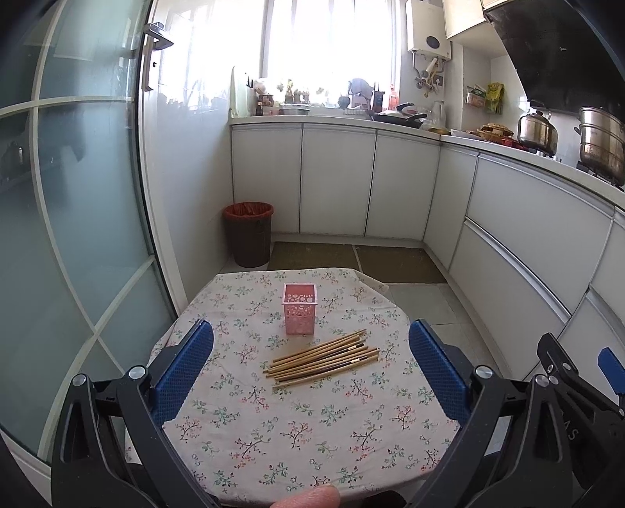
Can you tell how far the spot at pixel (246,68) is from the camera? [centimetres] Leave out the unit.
118.9
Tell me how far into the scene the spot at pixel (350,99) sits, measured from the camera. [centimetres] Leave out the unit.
154.8
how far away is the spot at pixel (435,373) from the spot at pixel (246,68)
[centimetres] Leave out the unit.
176.0
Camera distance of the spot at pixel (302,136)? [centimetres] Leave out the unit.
118.6
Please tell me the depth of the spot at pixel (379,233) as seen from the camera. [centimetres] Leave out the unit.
147.4
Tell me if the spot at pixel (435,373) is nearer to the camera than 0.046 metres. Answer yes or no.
no
